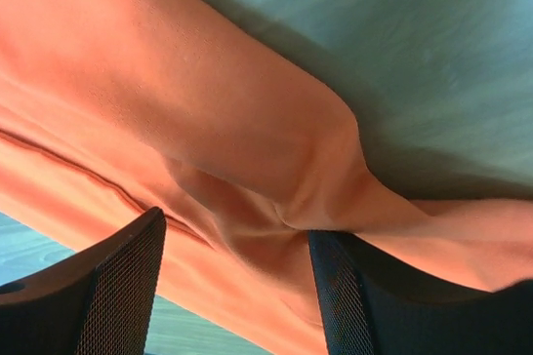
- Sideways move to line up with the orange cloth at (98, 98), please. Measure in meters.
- left 0.043 m
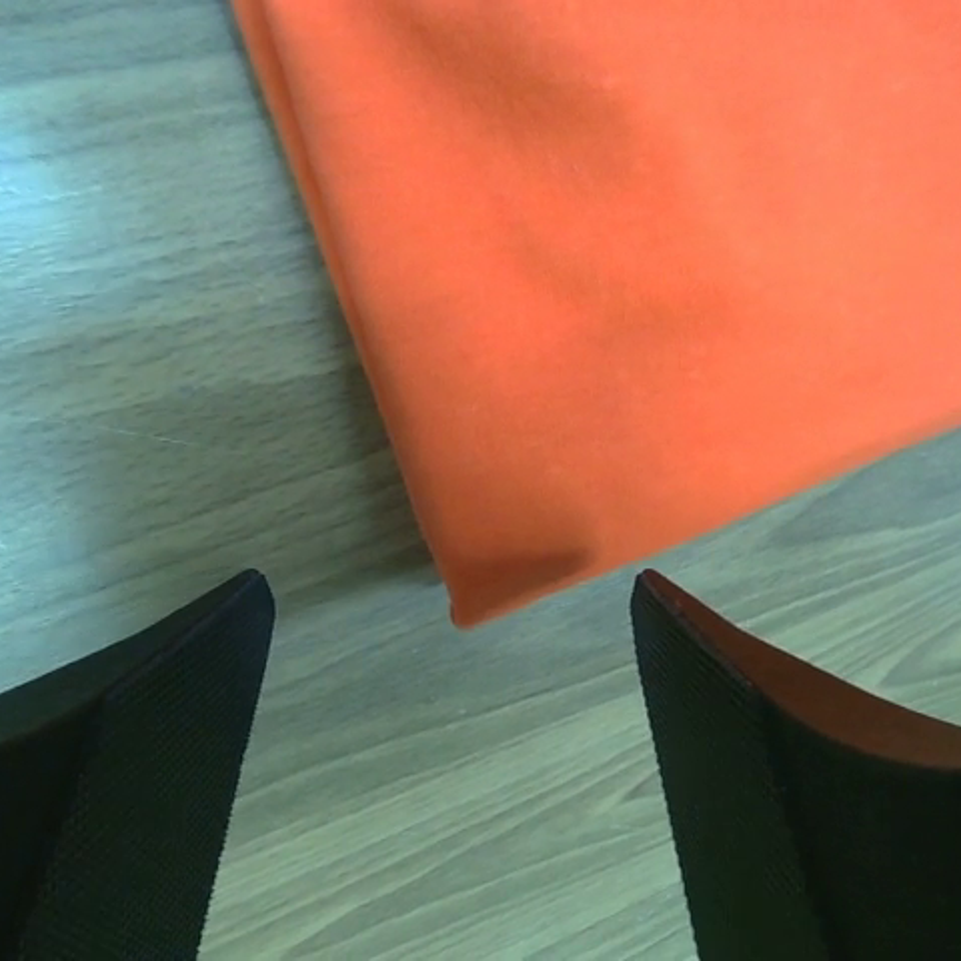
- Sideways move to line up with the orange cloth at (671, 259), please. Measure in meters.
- right 0.041 m
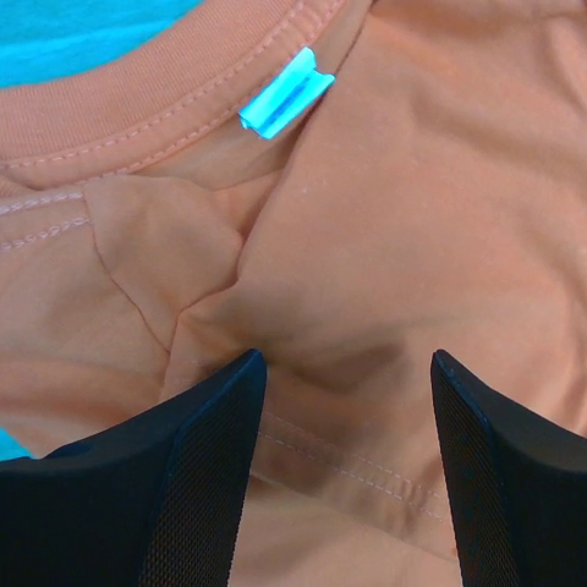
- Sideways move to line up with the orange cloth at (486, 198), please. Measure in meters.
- right 0.048 m
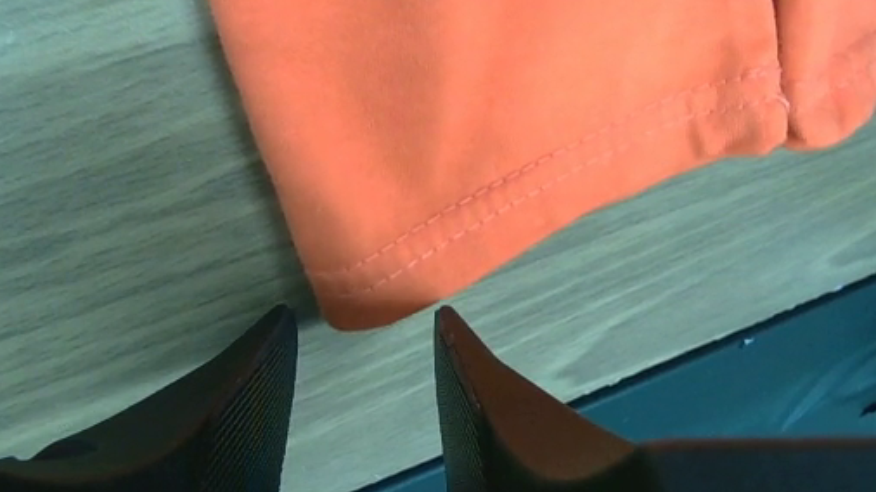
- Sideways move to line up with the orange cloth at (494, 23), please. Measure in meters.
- right 0.026 m
